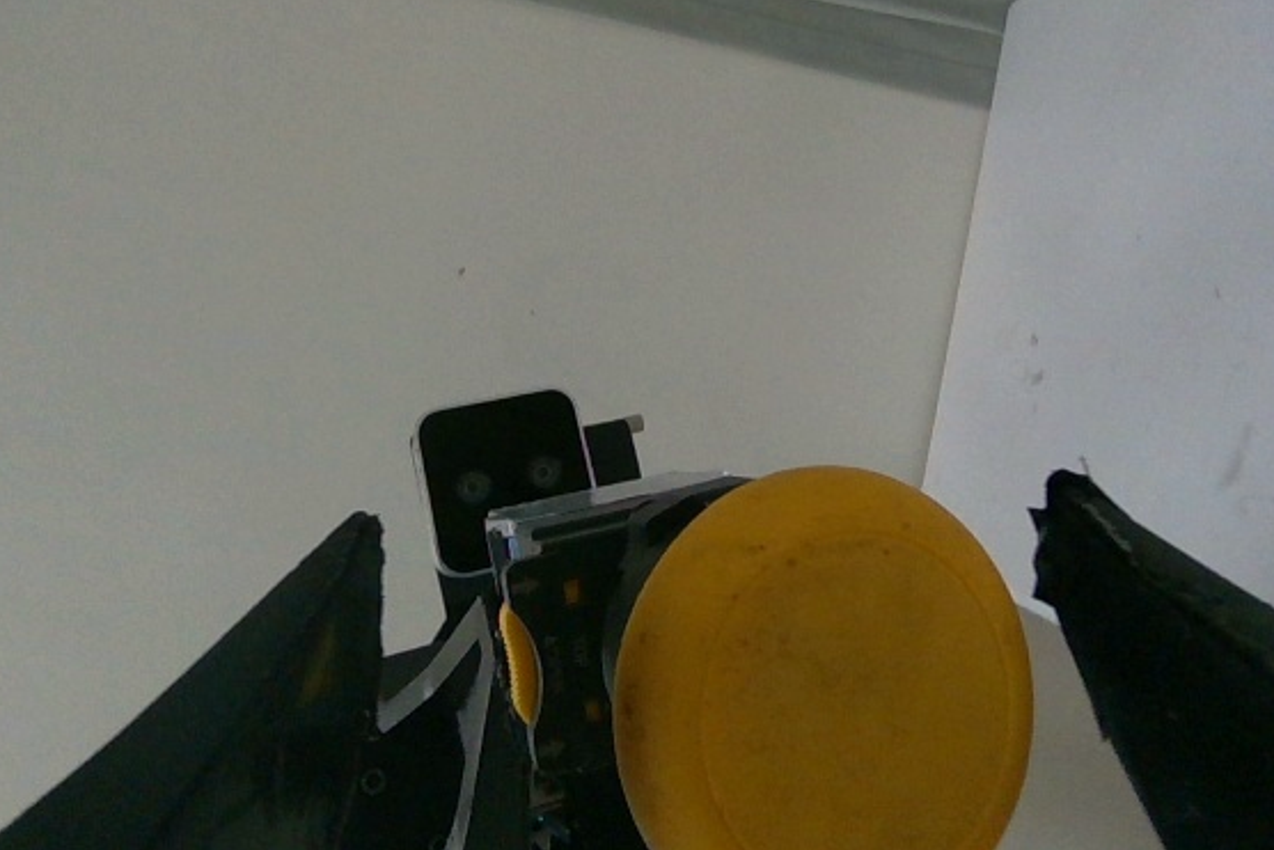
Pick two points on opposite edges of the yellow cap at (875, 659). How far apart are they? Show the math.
Real size ≈ 3.4 cm
Edges: (619, 659), (1027, 659)
Size in pixels = 1027 - 619 = 408 px
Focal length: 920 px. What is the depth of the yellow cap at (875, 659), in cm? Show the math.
Distance = focal length * real size / size in pixels = 920 * 3.4 / 408 = 7.7 cm
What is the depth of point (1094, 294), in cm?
56.3
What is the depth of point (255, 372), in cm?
76.3
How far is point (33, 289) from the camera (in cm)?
76.1
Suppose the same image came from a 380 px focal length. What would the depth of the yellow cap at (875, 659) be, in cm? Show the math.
Distance = focal length * real size / size in pixels = 380 * 3.4 / 408 = 3.2 cm
